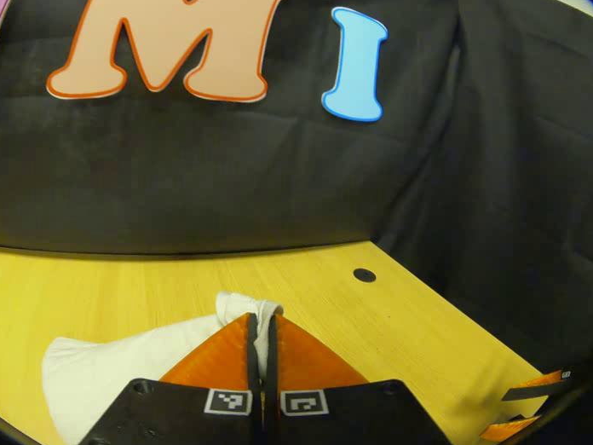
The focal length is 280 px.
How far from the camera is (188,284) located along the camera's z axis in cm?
42.3

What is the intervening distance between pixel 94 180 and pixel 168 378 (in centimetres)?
37.7

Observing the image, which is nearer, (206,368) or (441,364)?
(206,368)

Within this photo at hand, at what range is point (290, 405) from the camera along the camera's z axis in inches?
2.66

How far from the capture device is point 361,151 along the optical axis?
554 millimetres

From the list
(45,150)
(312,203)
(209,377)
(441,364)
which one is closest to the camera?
(209,377)

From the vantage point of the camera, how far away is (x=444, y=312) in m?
0.472

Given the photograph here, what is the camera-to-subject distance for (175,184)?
40.0cm

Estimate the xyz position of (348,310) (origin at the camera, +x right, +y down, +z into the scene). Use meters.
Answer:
(0.091, 0.174, 0.446)

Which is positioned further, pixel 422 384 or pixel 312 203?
pixel 312 203

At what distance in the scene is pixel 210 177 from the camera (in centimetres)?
42.5

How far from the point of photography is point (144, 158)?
0.348m

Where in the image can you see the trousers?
(106,370)

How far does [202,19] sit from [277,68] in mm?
153

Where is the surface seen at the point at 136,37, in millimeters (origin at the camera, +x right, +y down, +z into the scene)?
(-205, -276, 233)

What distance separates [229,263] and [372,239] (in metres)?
0.413

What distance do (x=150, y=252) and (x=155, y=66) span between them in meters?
0.360

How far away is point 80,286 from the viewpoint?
1.069 feet
